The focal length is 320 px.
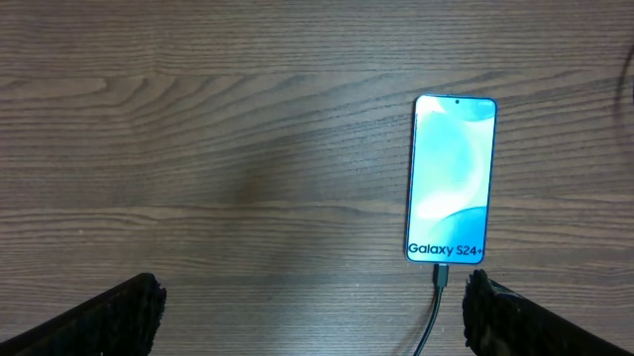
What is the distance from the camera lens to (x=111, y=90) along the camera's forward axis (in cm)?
29.9

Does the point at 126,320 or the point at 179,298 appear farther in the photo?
the point at 179,298

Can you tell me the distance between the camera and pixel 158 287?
9.6cm

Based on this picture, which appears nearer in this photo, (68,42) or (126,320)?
(126,320)

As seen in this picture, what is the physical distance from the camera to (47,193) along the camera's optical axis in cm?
30.7

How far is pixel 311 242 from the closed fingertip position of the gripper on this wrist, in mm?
219

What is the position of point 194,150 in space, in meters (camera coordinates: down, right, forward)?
(-0.026, -0.117, 0.304)

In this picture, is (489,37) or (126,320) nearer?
(126,320)

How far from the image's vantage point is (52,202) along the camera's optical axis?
0.307m

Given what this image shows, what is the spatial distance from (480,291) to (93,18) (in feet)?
1.220

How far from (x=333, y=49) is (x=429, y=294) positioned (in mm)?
254

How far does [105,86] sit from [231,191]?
0.502 ft

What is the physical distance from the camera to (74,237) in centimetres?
31.0

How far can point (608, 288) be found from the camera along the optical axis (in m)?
0.318

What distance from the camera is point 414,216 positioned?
30.3 centimetres

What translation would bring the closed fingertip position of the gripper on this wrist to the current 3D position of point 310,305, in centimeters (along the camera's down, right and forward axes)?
(9.1, -0.6, 22.2)

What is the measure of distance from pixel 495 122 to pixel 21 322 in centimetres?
49.9

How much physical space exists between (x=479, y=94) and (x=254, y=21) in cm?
22.2

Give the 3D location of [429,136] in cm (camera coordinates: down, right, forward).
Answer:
(-3.9, 10.3, 29.7)

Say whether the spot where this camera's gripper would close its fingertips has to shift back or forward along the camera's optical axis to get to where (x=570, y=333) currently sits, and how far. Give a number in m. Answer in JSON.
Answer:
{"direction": "back", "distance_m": 0.033}

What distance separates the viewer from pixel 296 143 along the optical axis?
0.304m

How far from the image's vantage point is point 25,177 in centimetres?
30.5

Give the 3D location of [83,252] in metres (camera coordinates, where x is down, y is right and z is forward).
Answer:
(0.072, -0.229, 0.312)

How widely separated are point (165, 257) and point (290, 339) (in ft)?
0.484

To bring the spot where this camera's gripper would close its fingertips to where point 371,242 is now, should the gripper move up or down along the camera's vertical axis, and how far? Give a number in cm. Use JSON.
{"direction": "down", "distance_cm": 2.9}
